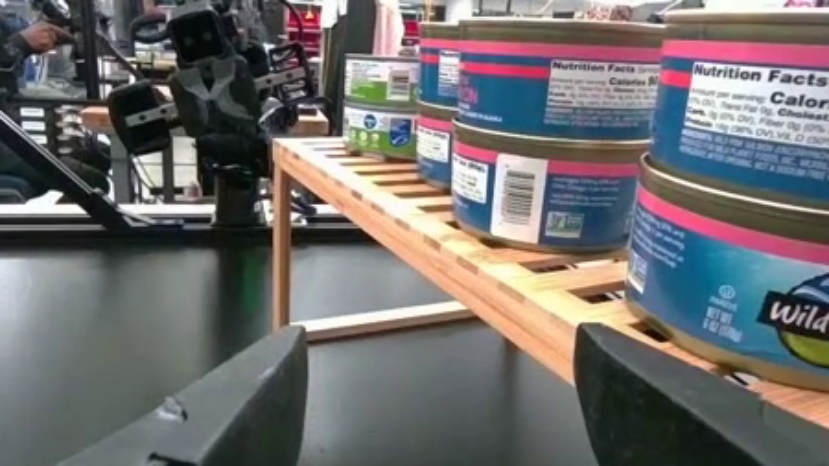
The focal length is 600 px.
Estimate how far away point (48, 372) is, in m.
0.43
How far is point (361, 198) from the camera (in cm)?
30.6
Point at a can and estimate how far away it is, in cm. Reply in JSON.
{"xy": [807, 293], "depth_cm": 14.3}
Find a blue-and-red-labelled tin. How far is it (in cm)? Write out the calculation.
Location: (557, 72)
Endpoints: (556, 136), (561, 20)
Apparent size = sqrt((561 - 556)^2 + (136 - 20)^2) = 116 px
Real size: about 4.0 cm
Distance = focal length * real size / apparent size = 600 * 4.0 / 116 = 20.7 cm
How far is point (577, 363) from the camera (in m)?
0.10
